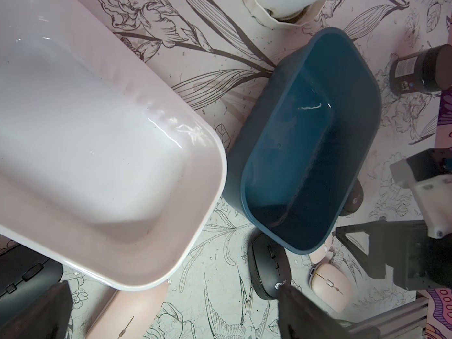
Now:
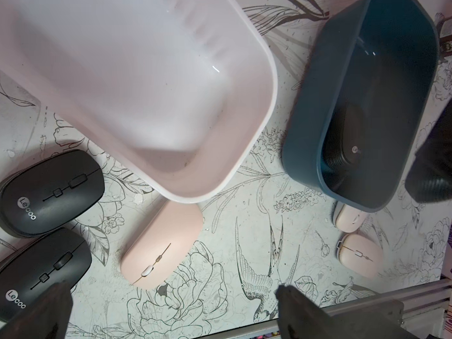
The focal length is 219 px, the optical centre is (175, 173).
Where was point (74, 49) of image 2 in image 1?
[25, 139]
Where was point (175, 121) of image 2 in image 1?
[134, 193]
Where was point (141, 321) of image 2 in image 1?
out of view
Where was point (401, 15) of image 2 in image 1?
[349, 73]
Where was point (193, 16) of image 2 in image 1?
[144, 97]
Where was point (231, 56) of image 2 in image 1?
[184, 131]
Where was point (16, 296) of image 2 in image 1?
out of view
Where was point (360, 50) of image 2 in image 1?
[318, 99]
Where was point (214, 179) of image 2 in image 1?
[170, 257]
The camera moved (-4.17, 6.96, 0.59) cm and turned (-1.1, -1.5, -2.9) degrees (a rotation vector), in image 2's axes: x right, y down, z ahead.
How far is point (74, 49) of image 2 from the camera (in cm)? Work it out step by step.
Match in image 1: (25, 139)
Lens distortion: small, but non-square pixels can throw off triangulation
Depth by eye ≈ 20.9 cm
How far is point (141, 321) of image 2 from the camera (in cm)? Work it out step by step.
Match in image 1: out of view, so can't triangulate
Depth by eye ≈ 26.7 cm
